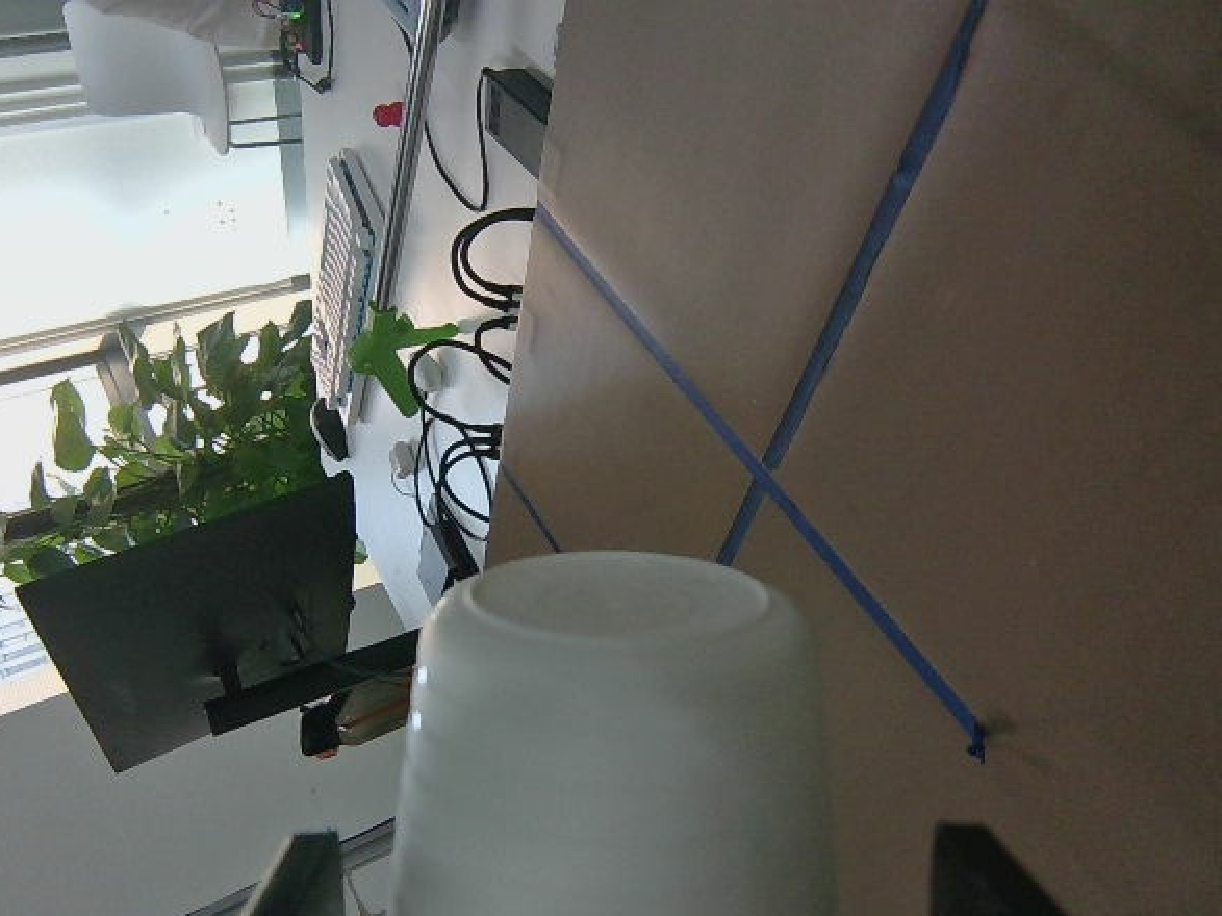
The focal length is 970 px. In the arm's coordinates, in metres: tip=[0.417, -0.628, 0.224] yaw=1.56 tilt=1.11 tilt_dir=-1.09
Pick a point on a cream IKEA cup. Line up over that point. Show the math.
Cream IKEA cup: at (613, 833)
Going straight down, the gripper lands at: (631, 848)
Error right in the image ≈ 0.007 m
Error up in the image ≈ 0.015 m
Image right, in the arm's axes = (cos(yaw), sin(yaw)) = (cos(1.56), sin(1.56)) = (0.011, 1.000)
Image up, in the arm's axes = (-sin(yaw), cos(yaw)) = (-1.000, 0.011)
Move = error right × image right + error up × image up = 0.007 × (0.011, 1.000) + 0.015 × (-1.000, 0.011) = (-0.015, 0.007) m
Target = tip + move = (0.417, -0.628) + (-0.015, 0.007) = (0.402, -0.621) m
Length of the move = √((-0.015)² + 0.007²) = 0.017 m
Lined up to begin with (within 0.02 m)? 0.017 < 0.02, so yes
